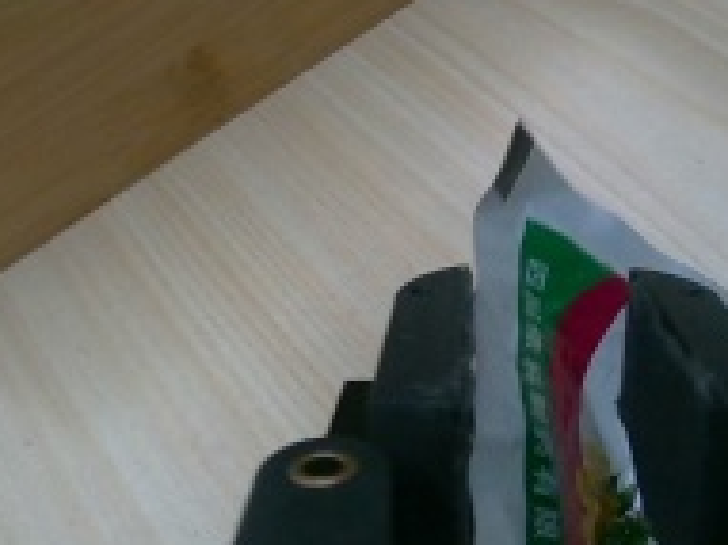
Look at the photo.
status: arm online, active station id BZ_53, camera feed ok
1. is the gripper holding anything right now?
it has a white packet with green and red printing between its jaws.
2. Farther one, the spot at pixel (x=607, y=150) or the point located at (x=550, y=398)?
The spot at pixel (x=607, y=150).
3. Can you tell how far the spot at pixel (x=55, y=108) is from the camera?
18.4 cm.
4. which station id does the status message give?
BZ_53
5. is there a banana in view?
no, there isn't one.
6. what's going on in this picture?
a black gripper has a white, green and red packet between its jaws, above a pale wood-grain surface with a browner wooden area in the corner.
